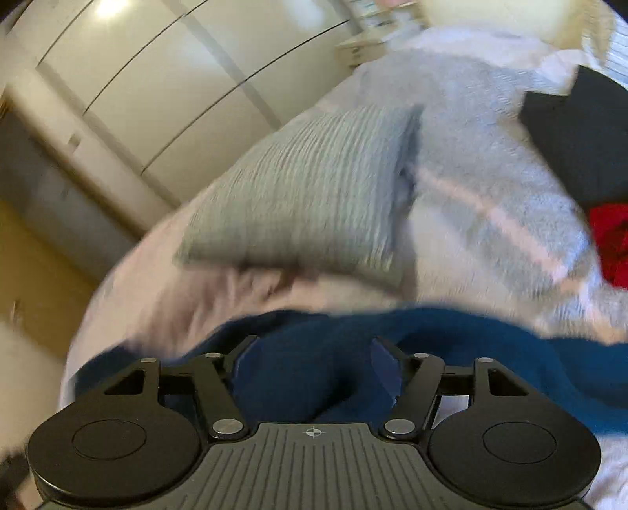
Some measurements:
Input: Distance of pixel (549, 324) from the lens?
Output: About 0.206 metres from the camera.
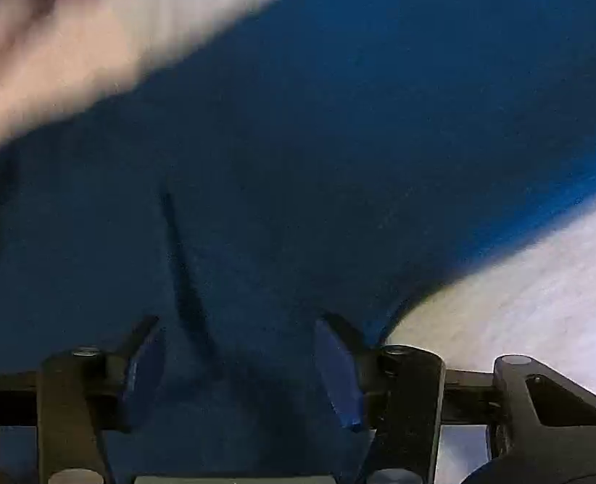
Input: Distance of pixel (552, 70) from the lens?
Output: About 0.156 metres from the camera.
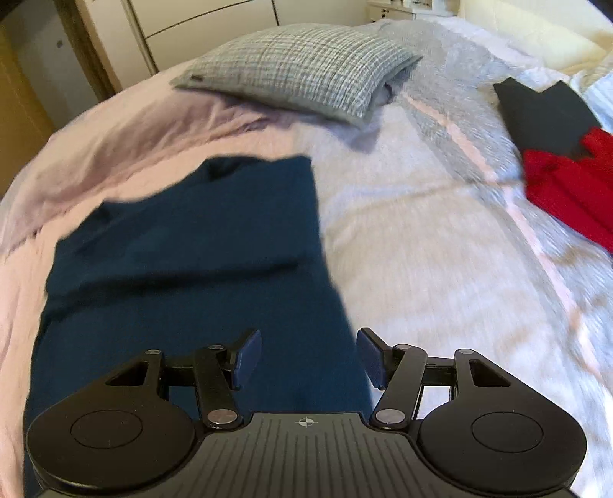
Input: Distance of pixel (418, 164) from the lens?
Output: About 0.363 metres from the camera.
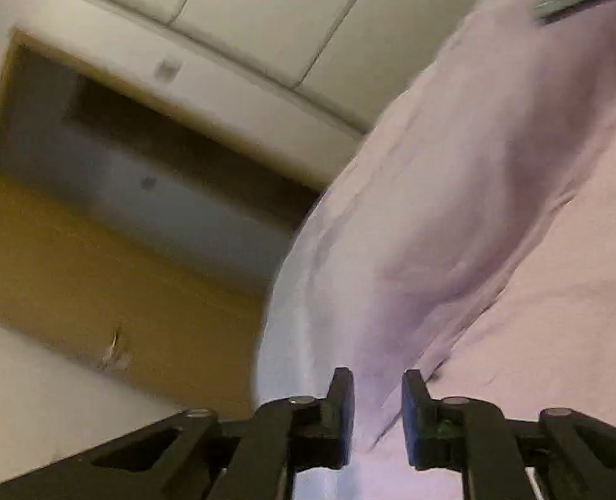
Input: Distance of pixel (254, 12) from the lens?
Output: About 1.837 metres from the camera.
